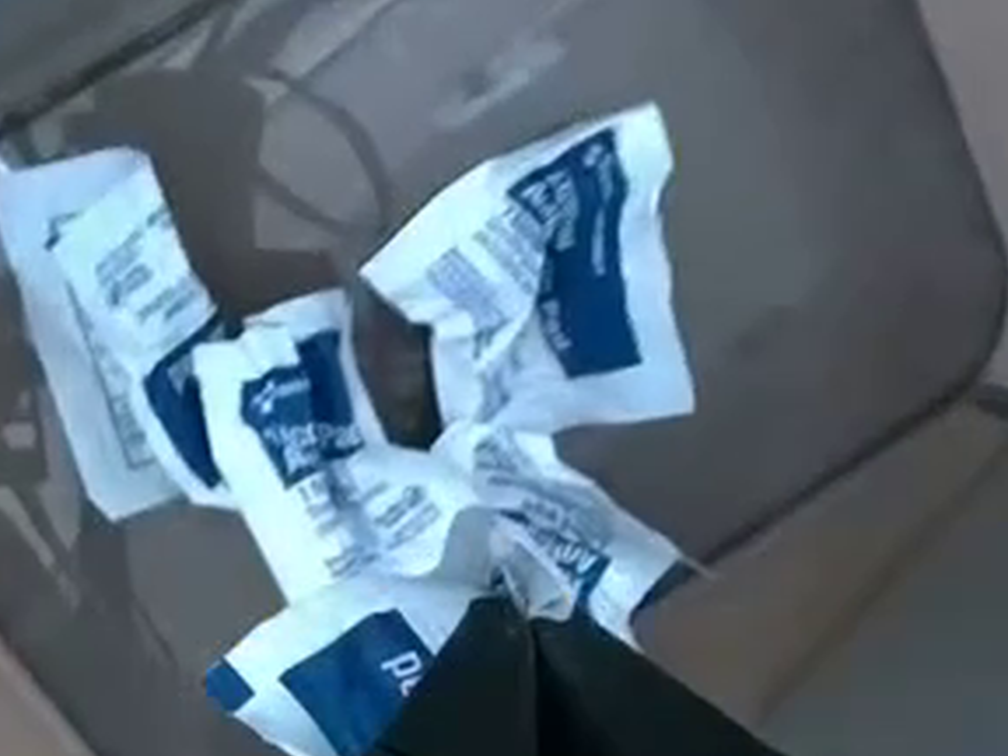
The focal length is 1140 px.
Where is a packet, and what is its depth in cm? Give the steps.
Location: (523, 267)
Edge pixels: (377, 287), (667, 261)
Apparent size = √((667 - 377)² + (287 - 261)²) = 291 px
Physical size ≈ 4.2 cm
Depth = focal length · physical size / apparent size = 1140 · 4.2 / 291 = 16.5 cm
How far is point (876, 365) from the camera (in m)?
0.20
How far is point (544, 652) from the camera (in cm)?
9.3
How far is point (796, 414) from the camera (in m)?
0.20
